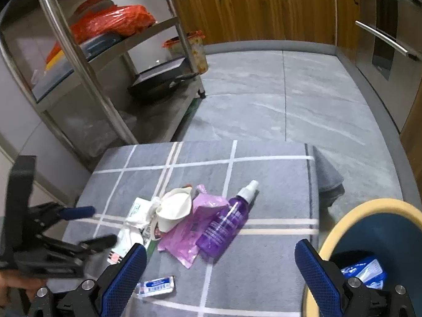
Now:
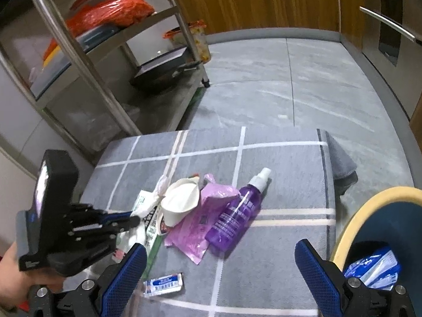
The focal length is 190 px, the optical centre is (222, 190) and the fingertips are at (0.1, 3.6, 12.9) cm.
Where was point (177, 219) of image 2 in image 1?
[170, 226]
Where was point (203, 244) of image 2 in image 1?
[193, 249]
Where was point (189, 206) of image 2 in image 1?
[182, 214]
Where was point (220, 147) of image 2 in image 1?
[212, 159]
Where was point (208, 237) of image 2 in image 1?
[198, 243]
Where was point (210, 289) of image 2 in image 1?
[200, 291]
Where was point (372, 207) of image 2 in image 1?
[354, 217]
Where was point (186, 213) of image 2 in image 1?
[179, 220]
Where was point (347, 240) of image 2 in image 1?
[328, 248]
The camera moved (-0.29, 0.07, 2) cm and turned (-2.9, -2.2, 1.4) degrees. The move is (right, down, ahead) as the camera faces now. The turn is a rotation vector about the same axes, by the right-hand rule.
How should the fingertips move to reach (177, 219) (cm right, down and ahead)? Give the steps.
In image 1: (170, 226)
Lens distortion: small
Without the rotation = (170, 226) rotated by (2.9, 2.2, -1.4) degrees = (179, 217)
Disparity in x = 179 − 177 = 2 px, too small to triangulate
Estimated depth ≈ 20.6 cm
Right of the camera = (x − centre x) × depth ÷ focal length = (177 − 222) × 20.6 ÷ 190 = -4.9 cm
Down from the camera = (y − centre y) × depth ÷ focal length = (219 − 190) × 20.6 ÷ 190 = 3.1 cm
From the fingertips = (right, down, depth) − fingertips = (-4.9, 3.1, 20.6) − (0.1, 3.6, 12.9) = (-5.0, -0.5, 7.7) cm
Between the fingers? no
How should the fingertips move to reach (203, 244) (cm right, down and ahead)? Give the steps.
In image 1: (193, 249)
Lens distortion: small
Without the rotation = (193, 249) rotated by (2.9, 2.2, -1.4) degrees = (202, 239)
Disparity in y = 239 − 244 = -5 px, too small to triangulate
Estimated depth ≈ 23.9 cm
Right of the camera ≈ -2.5 cm
Down from the camera ≈ 6.9 cm
From the fingertips = (right, down, depth) − fingertips = (-2.5, 6.9, 23.9) − (0.1, 3.6, 12.9) = (-2.6, 3.3, 11.0) cm
Between the fingers? no
